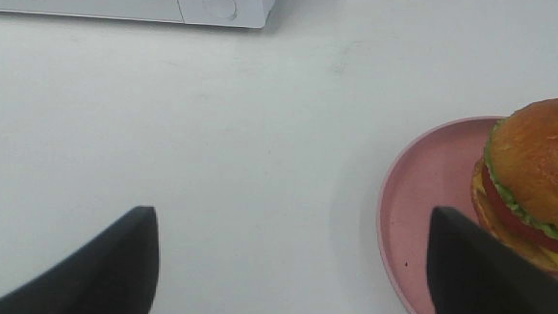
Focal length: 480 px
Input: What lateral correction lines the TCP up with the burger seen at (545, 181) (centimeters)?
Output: Best guess: 16.2 cm right.
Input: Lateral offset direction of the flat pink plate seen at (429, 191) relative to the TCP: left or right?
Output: Right!
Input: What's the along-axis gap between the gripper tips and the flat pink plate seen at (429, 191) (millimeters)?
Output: Roughly 245 mm ahead of the tips.
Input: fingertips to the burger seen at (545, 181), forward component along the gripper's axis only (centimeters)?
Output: The burger seen at (545, 181) is 16.6 cm ahead.
